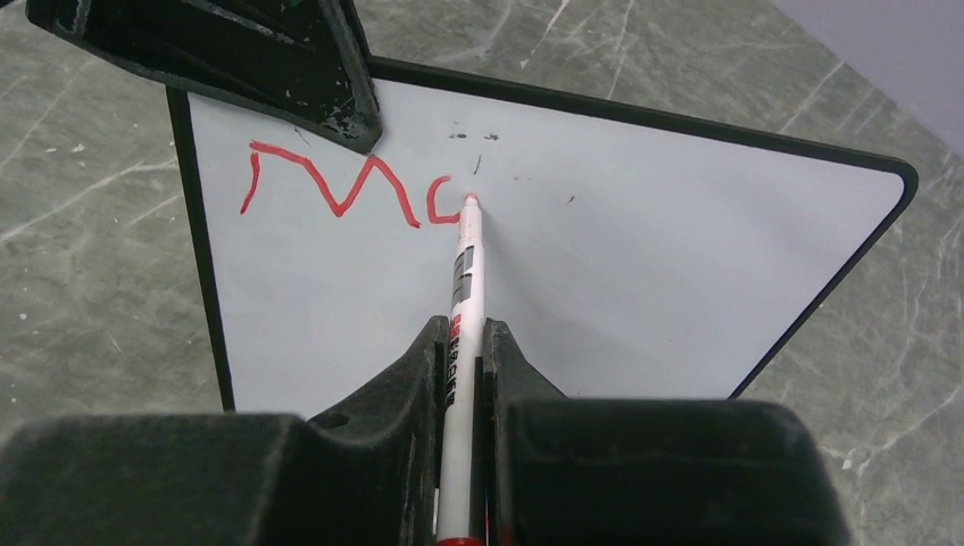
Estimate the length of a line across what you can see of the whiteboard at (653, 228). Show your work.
Physical size ~ 29.6 cm
Opposite edges: (209, 248), (893, 218)
Size in the image = sqrt((893 - 209)**2 + (248 - 218)**2) = 685 px
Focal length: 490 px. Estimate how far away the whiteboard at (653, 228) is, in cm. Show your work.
Distance from the camera = focal length * physical size / size in the image = 490 * 29.6 / 685 = 21.2 cm
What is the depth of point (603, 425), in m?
0.03
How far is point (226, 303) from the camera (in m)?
0.21
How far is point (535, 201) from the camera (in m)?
0.20
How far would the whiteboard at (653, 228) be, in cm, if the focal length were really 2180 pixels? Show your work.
Distance from the camera = focal length * physical size / size in the image = 2180 * 29.6 / 685 = 94.2 cm
